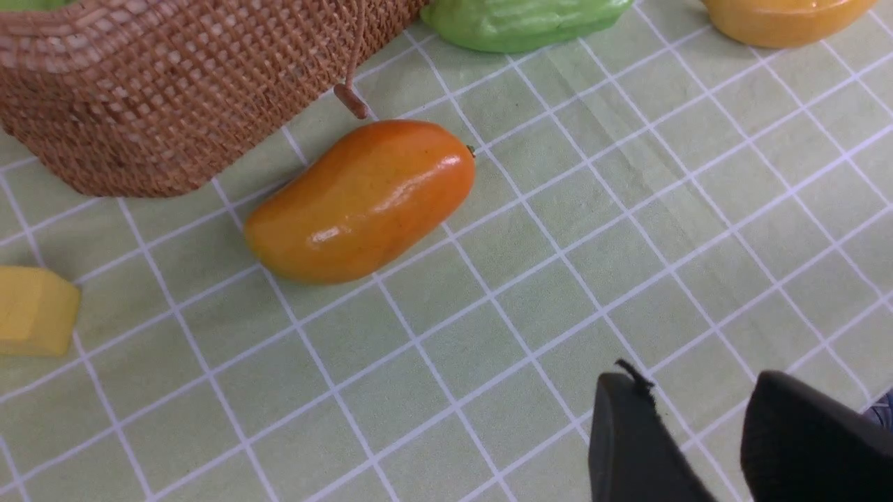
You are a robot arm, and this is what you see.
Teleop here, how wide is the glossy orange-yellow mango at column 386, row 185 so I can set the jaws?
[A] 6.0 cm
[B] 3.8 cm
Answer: A
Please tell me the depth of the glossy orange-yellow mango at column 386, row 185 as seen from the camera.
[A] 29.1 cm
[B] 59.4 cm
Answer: A
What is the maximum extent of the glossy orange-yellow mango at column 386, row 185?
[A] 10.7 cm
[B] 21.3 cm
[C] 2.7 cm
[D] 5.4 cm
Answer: A
